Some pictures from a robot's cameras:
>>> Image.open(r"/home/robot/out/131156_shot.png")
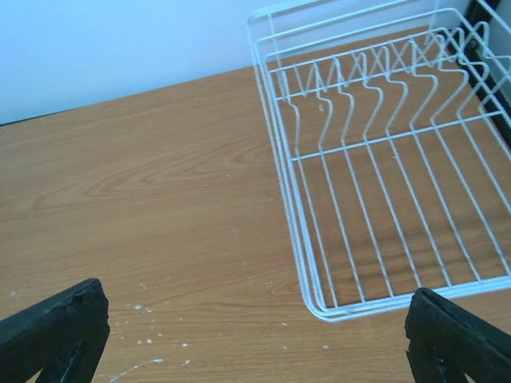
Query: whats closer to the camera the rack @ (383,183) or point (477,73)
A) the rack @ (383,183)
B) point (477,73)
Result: A) the rack @ (383,183)
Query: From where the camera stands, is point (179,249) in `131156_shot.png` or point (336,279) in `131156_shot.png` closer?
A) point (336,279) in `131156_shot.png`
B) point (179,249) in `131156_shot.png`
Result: A) point (336,279) in `131156_shot.png`
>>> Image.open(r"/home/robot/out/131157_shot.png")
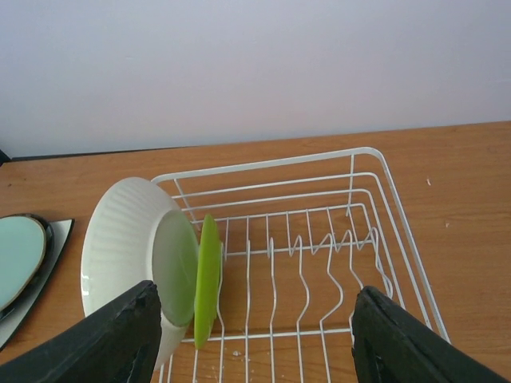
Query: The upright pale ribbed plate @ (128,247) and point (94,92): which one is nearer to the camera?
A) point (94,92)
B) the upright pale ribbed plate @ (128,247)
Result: B) the upright pale ribbed plate @ (128,247)
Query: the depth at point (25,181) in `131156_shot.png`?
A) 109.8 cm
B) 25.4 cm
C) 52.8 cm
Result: C) 52.8 cm
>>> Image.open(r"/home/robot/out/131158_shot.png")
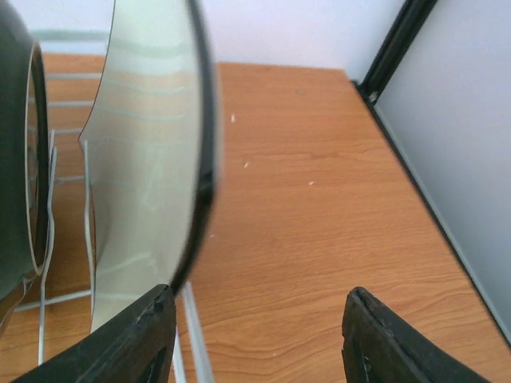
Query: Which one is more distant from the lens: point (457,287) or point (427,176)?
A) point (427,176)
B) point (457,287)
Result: A) point (427,176)
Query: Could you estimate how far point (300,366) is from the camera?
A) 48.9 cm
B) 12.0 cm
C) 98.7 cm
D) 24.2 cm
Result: D) 24.2 cm
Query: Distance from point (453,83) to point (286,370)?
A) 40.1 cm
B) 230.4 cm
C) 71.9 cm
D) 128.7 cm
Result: A) 40.1 cm
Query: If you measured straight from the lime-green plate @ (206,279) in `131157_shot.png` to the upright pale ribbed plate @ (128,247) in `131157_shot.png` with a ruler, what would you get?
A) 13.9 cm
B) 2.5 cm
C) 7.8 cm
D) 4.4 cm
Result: C) 7.8 cm
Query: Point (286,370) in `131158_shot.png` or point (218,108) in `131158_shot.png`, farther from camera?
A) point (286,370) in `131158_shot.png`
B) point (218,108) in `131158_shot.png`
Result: B) point (218,108) in `131158_shot.png`
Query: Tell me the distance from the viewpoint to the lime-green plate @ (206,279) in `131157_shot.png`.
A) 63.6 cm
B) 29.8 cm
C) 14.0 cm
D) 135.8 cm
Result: B) 29.8 cm
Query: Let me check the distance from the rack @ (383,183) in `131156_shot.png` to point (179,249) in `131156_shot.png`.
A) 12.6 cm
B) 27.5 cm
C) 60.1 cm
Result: B) 27.5 cm
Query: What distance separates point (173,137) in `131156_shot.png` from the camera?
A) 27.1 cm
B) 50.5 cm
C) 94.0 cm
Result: B) 50.5 cm
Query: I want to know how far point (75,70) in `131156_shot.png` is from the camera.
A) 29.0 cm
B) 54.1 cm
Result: B) 54.1 cm
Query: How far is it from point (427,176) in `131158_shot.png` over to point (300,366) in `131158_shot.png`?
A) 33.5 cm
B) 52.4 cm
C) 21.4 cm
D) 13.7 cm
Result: A) 33.5 cm
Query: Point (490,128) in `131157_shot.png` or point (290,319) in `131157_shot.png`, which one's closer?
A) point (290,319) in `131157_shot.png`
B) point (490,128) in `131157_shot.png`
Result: A) point (290,319) in `131157_shot.png`
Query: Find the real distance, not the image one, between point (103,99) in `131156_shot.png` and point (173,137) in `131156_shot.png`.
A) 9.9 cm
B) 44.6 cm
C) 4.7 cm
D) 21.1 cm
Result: D) 21.1 cm
